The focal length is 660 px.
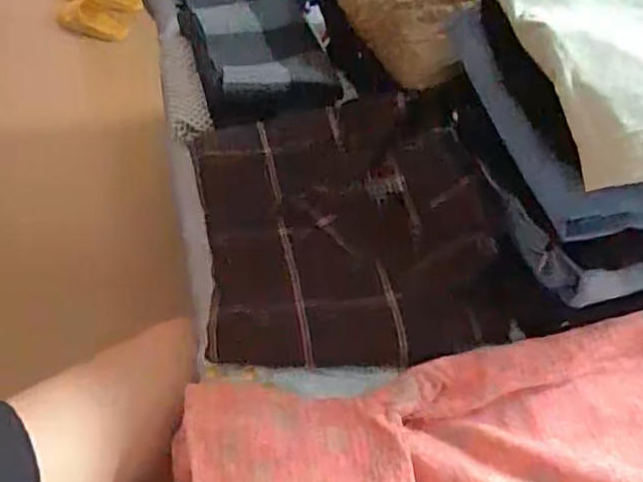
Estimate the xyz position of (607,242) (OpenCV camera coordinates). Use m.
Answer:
(0.225, 0.000, 0.544)

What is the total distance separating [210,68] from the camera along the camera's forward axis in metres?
0.71

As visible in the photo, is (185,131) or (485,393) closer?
(485,393)

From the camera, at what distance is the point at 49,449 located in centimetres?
51.2

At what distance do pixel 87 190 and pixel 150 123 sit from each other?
1.106 feet

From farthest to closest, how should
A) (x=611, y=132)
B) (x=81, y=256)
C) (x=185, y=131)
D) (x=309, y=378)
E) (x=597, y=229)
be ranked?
(x=81, y=256)
(x=185, y=131)
(x=309, y=378)
(x=597, y=229)
(x=611, y=132)

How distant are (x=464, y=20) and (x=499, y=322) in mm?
292

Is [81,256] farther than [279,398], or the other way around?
[81,256]

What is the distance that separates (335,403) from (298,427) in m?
0.03

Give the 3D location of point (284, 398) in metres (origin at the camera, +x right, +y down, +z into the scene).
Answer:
(-0.031, 0.126, 0.549)

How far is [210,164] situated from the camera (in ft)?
2.22

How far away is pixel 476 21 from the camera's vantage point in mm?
631

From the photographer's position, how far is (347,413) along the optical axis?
0.53m

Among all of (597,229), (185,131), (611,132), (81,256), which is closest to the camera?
(611,132)

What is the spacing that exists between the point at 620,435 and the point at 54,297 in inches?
79.50

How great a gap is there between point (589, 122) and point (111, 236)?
1870mm

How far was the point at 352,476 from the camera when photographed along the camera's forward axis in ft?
1.65

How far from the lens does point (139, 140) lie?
6.294ft

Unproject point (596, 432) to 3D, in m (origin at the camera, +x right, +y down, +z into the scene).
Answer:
(0.212, 0.147, 0.546)

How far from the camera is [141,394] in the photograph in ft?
1.95

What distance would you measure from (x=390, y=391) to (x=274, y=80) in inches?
14.35

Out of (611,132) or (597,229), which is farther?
(597,229)

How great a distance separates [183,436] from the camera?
0.56 metres
